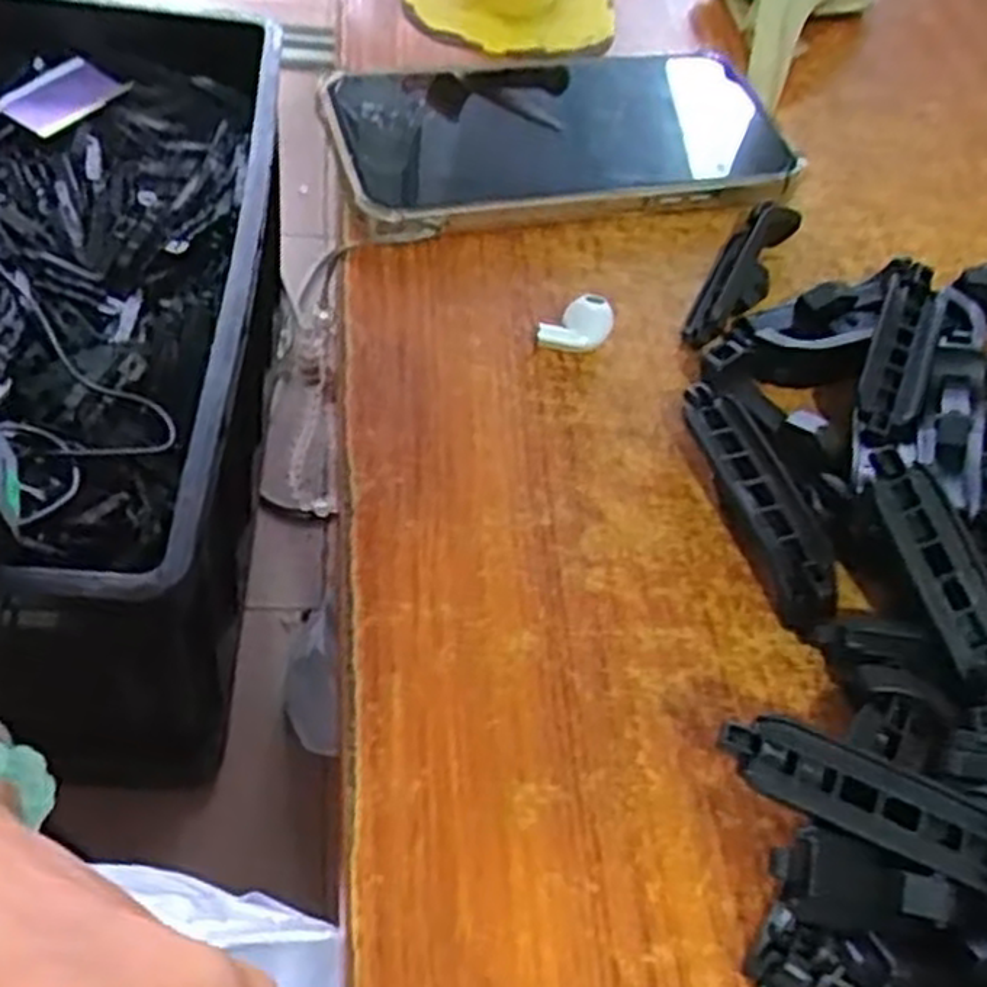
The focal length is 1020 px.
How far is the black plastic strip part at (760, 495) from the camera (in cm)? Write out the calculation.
Endpoints: (701, 383), (826, 622)
Real span ≈ 7.6 cm
Span in pixels = √((826 − 701)² + (622 − 383)²) = 270 px
Depth = focal length × real span ÷ span in pixels = 1020 × 7.6 ÷ 270 = 28.7 cm
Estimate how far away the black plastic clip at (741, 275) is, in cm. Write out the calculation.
Endpoints: (774, 202), (697, 350)
Real span ≈ 5.6 cm
Span in pixels = √((774 − 697)² + (350 − 202)²) = 167 px
Depth = focal length × real span ÷ span in pixels = 1020 × 5.6 ÷ 167 = 34.2 cm
